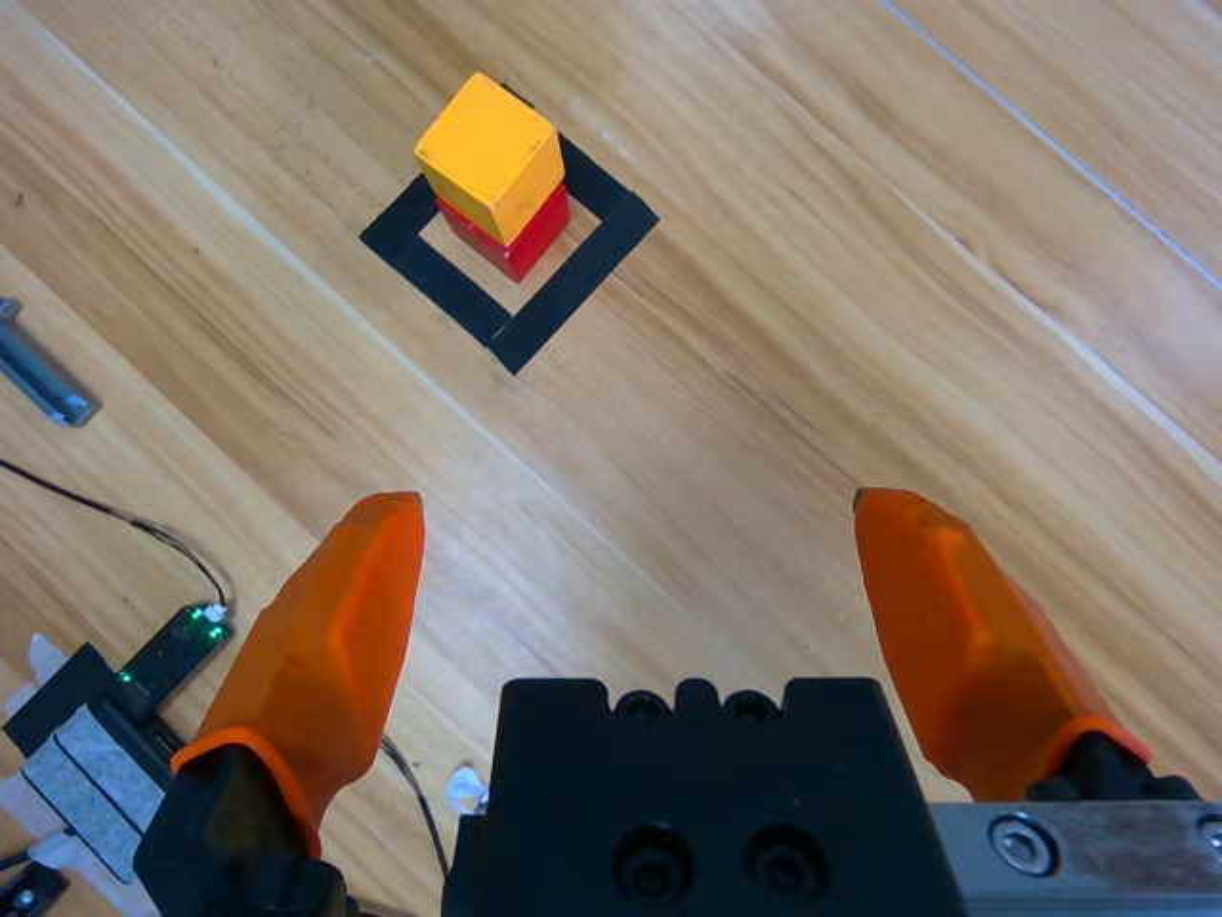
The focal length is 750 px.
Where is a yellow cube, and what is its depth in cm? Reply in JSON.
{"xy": [489, 153], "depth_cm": 28.0}
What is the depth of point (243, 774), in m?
0.083
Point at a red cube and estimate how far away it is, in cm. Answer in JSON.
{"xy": [520, 256], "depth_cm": 33.5}
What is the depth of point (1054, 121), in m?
0.357
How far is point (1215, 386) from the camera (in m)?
0.349
